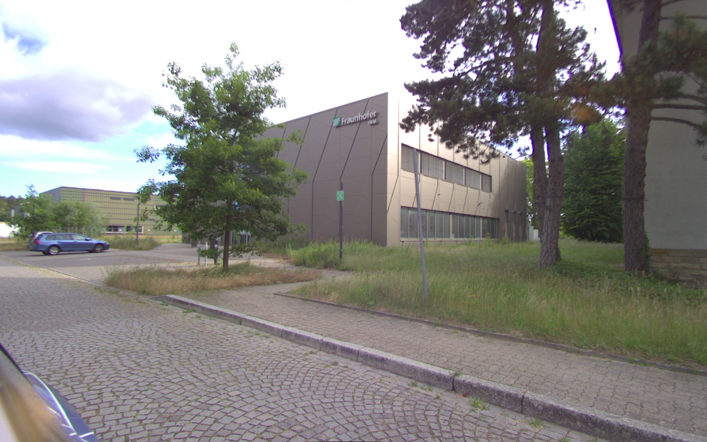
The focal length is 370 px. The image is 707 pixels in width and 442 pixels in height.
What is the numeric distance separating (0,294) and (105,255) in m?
18.0

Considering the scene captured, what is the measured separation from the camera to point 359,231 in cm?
2390

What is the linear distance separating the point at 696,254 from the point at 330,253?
13.9m

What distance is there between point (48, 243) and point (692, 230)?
113 feet

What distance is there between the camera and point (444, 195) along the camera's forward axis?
28694 millimetres

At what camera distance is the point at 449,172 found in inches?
1161

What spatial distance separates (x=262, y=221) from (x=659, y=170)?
49.6ft

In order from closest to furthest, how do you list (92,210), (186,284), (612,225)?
(186,284)
(612,225)
(92,210)

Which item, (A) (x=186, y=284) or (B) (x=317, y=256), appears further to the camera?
(B) (x=317, y=256)

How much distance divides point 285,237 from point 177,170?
3948 millimetres

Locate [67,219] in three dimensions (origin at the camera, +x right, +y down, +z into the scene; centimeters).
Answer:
(-4851, -7, 6354)

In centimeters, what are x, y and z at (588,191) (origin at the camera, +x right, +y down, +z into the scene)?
(2822, -318, 4302)

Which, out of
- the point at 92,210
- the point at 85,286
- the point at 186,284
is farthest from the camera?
the point at 92,210

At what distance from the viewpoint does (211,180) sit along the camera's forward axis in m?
10.4

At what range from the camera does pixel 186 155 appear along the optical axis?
417 inches

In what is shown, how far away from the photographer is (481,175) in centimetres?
3480

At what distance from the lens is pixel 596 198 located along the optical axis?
44.3 metres

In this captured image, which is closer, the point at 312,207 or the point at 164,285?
the point at 164,285

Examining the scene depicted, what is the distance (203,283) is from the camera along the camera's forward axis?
9090 millimetres

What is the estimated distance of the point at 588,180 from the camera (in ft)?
141

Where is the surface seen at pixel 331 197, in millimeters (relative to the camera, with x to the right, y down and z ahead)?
(-1133, -1516, 25605)

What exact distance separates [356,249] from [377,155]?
7.30 metres

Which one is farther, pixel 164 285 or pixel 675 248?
pixel 675 248
